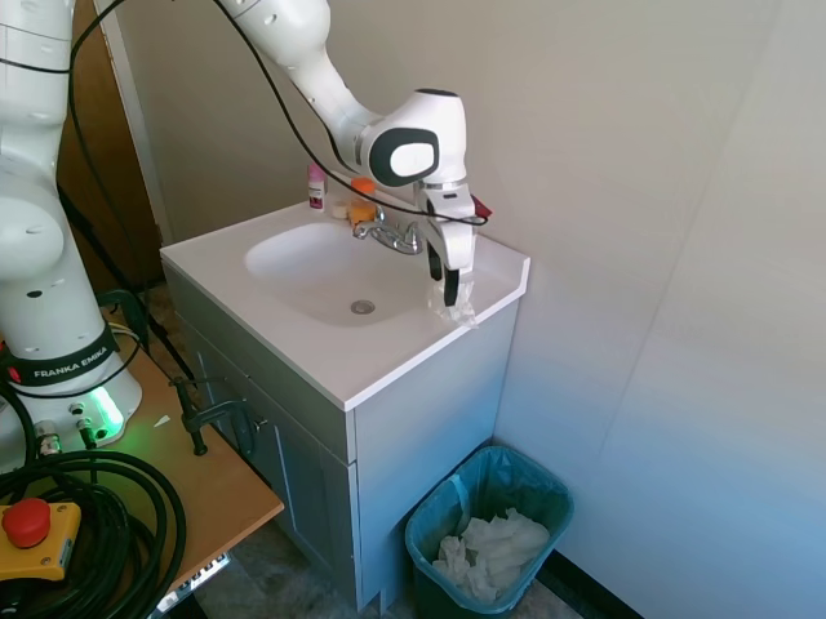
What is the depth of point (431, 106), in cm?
72.6
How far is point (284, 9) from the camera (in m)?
0.565
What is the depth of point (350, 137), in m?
0.761
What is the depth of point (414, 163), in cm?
72.7
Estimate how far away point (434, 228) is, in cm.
84.3
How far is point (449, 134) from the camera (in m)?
0.749
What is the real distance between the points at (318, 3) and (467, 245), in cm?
37.6
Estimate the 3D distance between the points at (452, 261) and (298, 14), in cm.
38.5
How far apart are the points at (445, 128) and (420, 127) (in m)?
0.044
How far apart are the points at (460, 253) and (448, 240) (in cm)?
2.9
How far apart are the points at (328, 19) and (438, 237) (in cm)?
34.6
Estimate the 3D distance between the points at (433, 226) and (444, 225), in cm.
8.1
